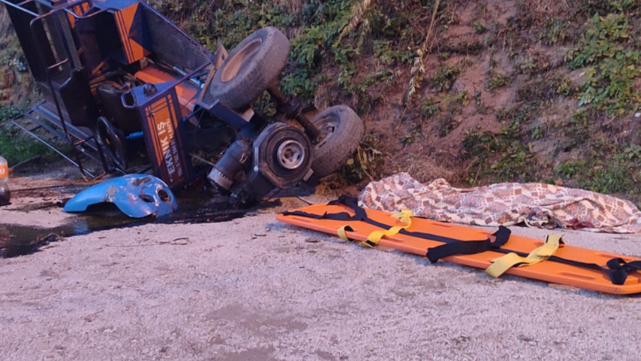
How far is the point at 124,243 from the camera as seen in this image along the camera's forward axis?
15.9 ft

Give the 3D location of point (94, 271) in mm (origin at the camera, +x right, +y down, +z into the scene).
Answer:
(-1405, 560, 4054)

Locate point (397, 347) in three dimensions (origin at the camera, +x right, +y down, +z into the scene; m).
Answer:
(0.34, 0.72, 2.86)

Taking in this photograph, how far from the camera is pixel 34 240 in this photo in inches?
199

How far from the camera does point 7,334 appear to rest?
2991 millimetres

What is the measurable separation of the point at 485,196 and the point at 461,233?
1072 millimetres

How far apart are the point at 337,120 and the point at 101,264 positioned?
3188mm

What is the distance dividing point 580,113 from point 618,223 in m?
1.53

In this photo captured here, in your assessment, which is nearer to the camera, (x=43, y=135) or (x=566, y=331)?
(x=566, y=331)

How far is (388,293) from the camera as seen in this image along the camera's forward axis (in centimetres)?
354

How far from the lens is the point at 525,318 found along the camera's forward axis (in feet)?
10.2

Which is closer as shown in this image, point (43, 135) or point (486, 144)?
point (486, 144)

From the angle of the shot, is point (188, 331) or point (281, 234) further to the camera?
point (281, 234)

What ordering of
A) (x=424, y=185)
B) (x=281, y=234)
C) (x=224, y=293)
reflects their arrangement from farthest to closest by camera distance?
1. (x=424, y=185)
2. (x=281, y=234)
3. (x=224, y=293)

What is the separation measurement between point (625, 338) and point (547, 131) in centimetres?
378

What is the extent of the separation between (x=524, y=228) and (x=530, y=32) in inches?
116

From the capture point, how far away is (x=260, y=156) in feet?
19.2

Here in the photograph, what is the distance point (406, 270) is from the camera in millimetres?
3930

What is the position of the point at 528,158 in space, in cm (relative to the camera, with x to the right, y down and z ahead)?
(201, -22, 629)

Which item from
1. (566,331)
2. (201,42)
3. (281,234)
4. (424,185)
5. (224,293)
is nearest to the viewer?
(566,331)

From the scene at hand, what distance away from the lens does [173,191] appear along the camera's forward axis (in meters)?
6.66

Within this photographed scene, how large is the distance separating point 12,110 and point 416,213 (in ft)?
26.6

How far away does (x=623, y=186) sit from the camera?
5534 mm
